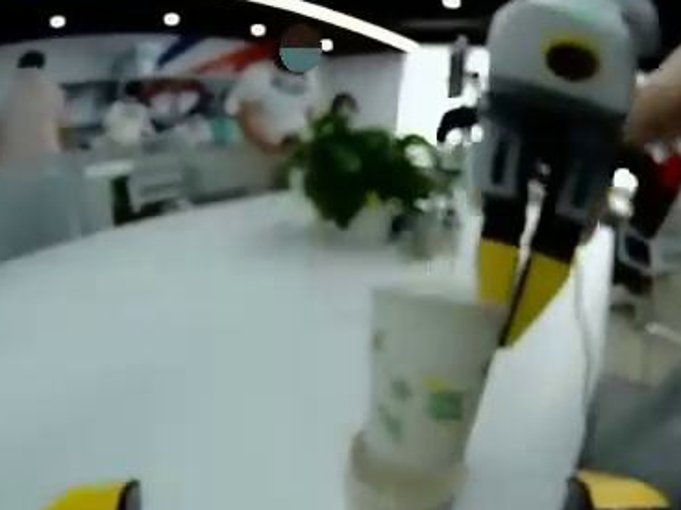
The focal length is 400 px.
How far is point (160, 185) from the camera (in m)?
2.537
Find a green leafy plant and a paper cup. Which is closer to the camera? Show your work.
Green leafy plant: pixel (354, 167), depth ≈ 73.8 cm
Paper cup: pixel (433, 342), depth ≈ 15.9 cm
Compare the depths: 15.9 < 73.8
Answer: paper cup
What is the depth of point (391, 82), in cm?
530.3
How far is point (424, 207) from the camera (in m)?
0.837
